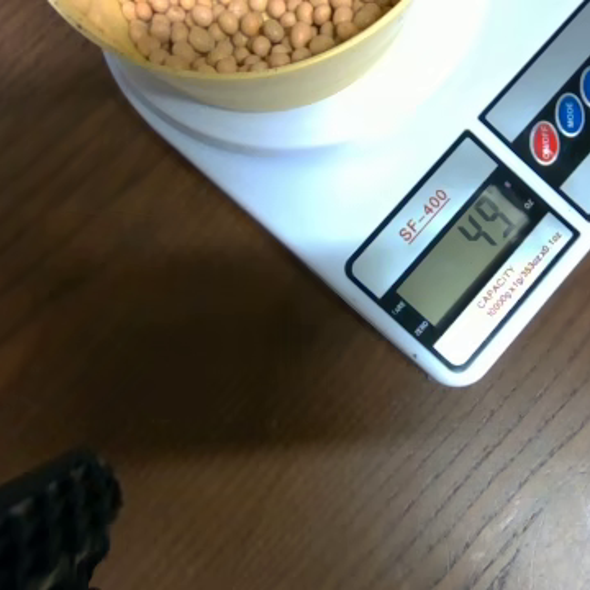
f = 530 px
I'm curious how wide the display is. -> 0.019 m or so.
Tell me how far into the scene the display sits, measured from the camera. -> Depth: 0.183 m.
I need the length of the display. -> 0.050 m.
